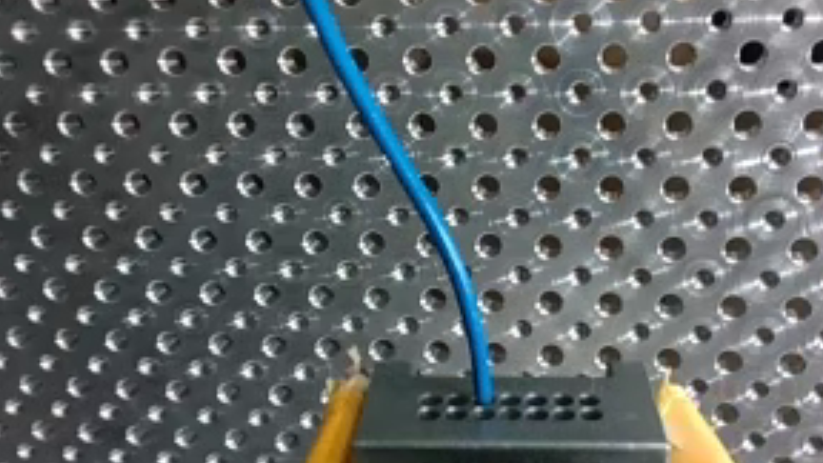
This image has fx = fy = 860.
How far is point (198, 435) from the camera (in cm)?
33.1
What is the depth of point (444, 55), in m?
0.264
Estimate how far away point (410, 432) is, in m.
0.114
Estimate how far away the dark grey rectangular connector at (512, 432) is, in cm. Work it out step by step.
True size: about 4.0 cm
Opposite edges: (358, 432), (664, 432)
Size in the image = 664 - 358 = 306 px
Distance = focal length * true size / size in the image = 860 * 4.0 / 306 = 11.2 cm
